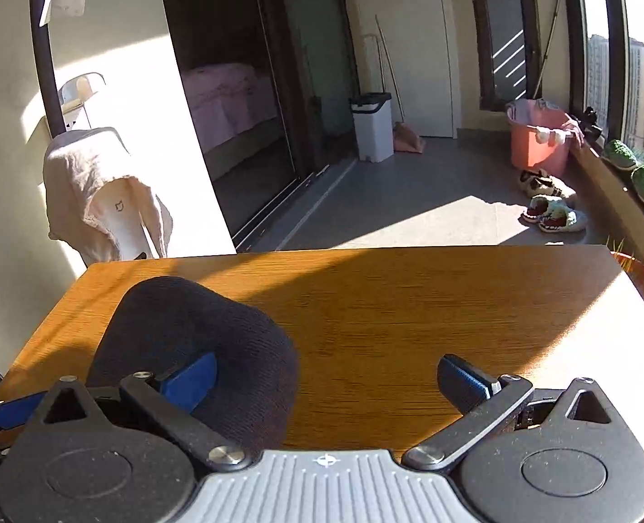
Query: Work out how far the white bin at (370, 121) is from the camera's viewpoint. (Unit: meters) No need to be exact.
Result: 1.79
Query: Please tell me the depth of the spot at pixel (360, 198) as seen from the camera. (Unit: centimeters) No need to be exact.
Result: 160
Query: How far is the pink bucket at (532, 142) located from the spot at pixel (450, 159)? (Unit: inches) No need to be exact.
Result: 21
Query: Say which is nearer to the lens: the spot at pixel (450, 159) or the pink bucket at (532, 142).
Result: pink bucket at (532, 142)
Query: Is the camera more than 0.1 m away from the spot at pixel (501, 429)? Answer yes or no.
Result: no
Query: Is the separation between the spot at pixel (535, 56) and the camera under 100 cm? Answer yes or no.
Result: no
